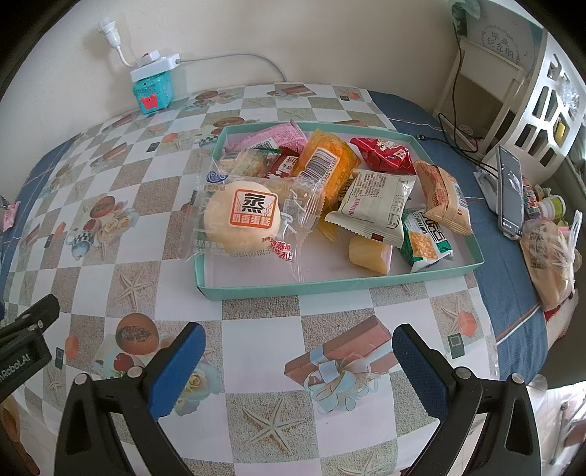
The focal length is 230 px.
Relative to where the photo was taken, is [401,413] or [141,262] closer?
[401,413]

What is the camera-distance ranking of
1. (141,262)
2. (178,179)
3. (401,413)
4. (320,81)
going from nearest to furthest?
(401,413) → (141,262) → (178,179) → (320,81)

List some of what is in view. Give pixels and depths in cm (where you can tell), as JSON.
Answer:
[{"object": "orange pack", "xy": [326, 163], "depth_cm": 18.7}, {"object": "pink pack", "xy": [267, 137], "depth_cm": 23.4}, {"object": "white pack", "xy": [374, 205], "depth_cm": 17.0}, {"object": "red pack", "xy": [383, 154], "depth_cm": 24.2}, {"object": "stand", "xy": [486, 188]}, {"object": "teal tray", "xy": [330, 287], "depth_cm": 18.0}]

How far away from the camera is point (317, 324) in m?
0.182

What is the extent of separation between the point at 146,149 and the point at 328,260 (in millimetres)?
346

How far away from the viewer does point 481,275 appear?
8.59 inches

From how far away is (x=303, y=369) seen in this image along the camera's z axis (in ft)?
0.530

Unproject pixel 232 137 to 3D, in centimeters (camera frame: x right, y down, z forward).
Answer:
(-9.1, -16.9, 27.3)

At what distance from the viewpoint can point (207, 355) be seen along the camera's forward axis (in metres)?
0.161

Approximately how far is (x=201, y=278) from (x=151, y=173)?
0.690 ft

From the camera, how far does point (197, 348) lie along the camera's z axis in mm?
91

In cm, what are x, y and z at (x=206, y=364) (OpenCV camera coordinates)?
(-7.4, 8.6, 15.7)

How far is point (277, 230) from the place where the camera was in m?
0.146

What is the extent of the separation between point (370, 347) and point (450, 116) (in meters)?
0.694

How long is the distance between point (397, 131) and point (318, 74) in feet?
0.863

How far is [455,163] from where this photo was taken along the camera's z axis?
330mm

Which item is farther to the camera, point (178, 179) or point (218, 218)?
point (178, 179)

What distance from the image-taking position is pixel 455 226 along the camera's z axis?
0.191 m
